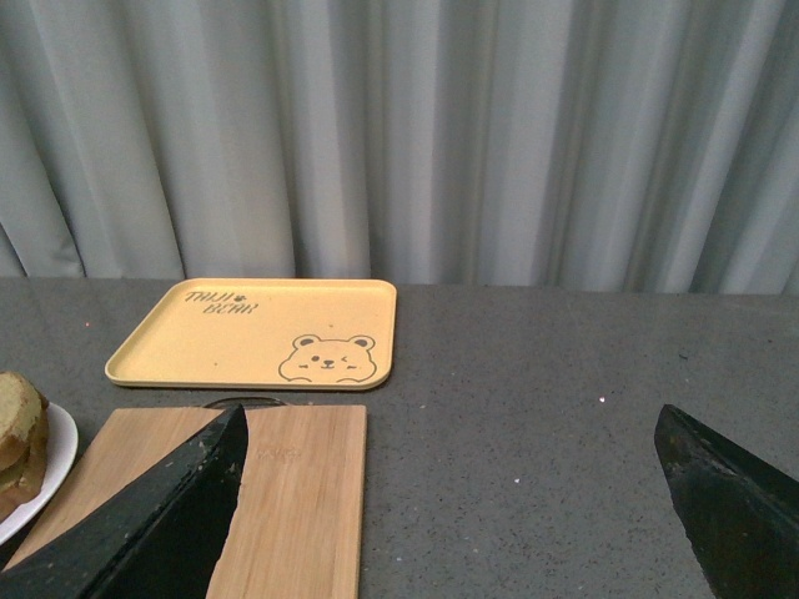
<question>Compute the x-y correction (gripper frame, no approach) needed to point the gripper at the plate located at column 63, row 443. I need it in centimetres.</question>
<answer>left by 30cm; down by 24cm</answer>
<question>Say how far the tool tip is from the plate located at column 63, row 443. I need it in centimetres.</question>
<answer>roughly 44cm</answer>
